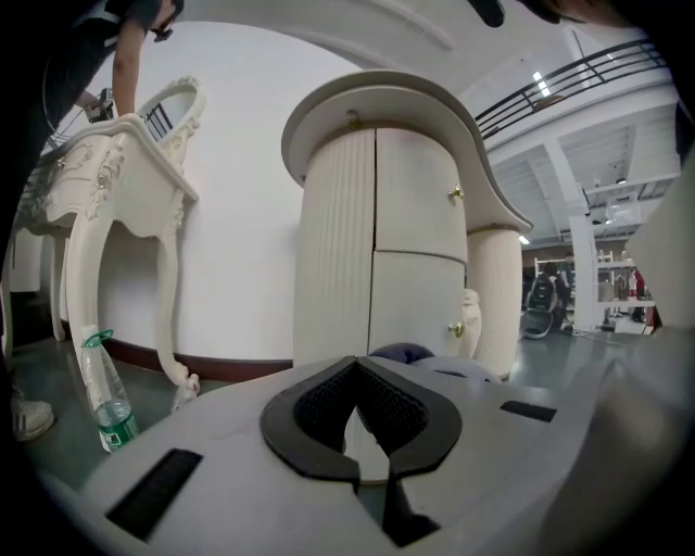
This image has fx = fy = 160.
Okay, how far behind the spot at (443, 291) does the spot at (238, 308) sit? Roughly 34.1 cm
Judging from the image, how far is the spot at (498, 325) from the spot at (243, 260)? Roughly 112.0 cm
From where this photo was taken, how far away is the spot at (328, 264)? Roughly 25.5 cm
